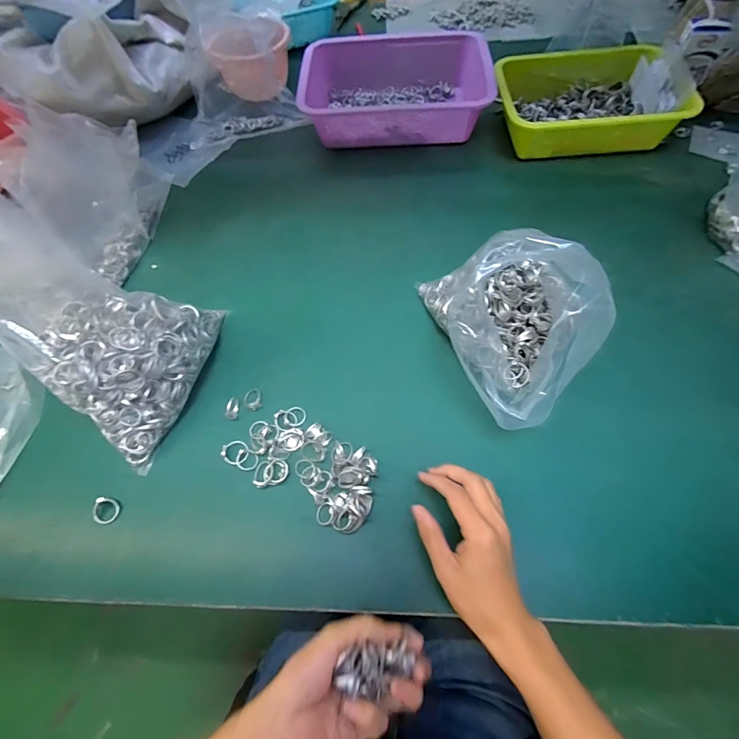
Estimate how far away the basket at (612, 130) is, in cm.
64.3
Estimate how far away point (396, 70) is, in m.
0.653
